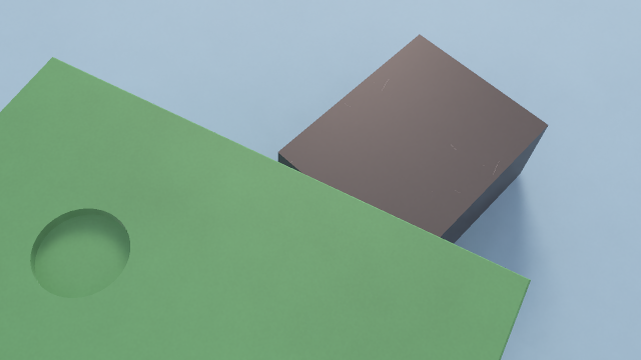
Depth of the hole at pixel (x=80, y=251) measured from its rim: 0.3 centimeters
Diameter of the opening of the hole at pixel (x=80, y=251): 2.4 centimeters
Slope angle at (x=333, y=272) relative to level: 0°
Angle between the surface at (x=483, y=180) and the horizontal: 0°
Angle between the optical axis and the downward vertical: 30°
